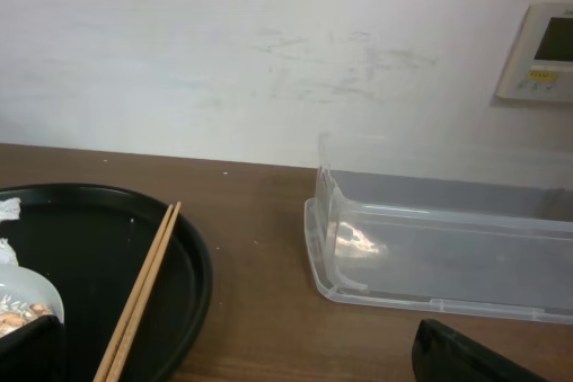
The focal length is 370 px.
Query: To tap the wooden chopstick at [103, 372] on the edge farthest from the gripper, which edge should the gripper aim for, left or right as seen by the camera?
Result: left
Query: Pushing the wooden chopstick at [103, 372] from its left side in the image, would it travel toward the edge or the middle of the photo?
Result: the middle
